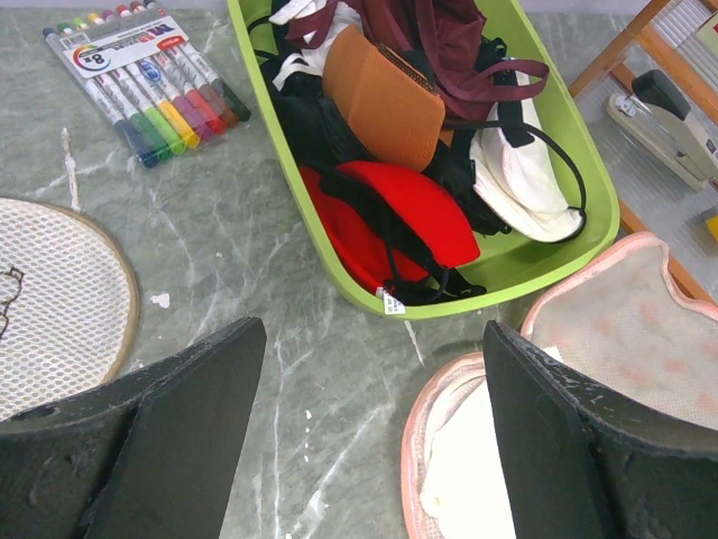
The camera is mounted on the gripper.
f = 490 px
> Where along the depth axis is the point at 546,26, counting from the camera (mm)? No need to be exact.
594
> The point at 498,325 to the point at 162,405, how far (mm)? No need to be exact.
87
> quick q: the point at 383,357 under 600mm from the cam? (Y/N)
Y
